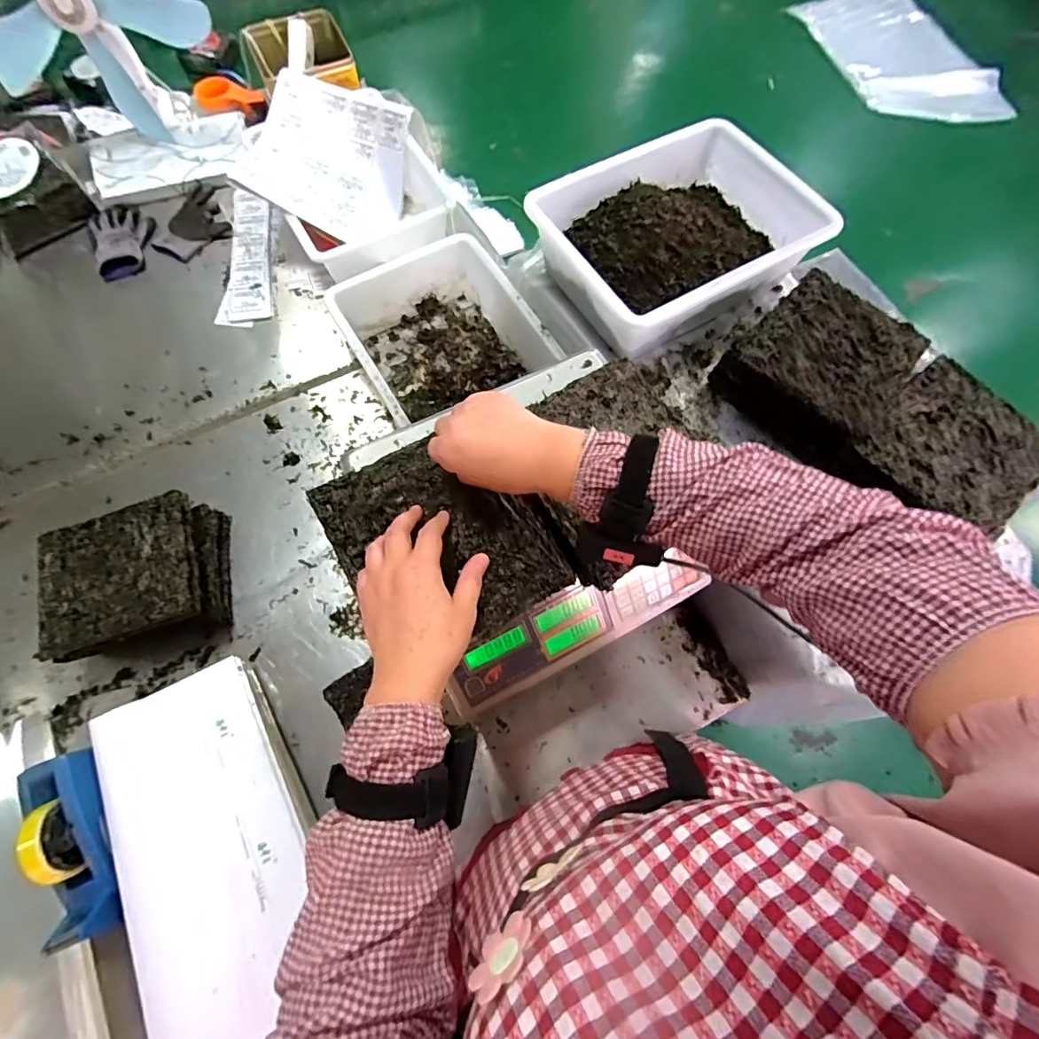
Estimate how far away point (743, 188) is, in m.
0.69
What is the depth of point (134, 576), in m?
0.67
